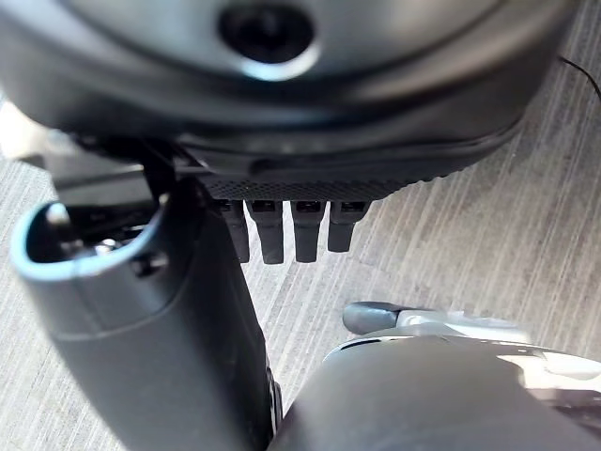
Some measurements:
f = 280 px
Q1. How much farther from the viewer is point x=59, y=390 than point x=164, y=309?
A1. about 53.5 centimeters

Q2. Now determine: point x=450, y=301 or point x=385, y=369, which is farther from the camera?
A2. point x=450, y=301

Q3. need distance point x=509, y=265 to point x=385, y=369
A3. about 62.5 centimeters

Q4. the depth at point x=531, y=186?
A4. about 58.9 centimeters

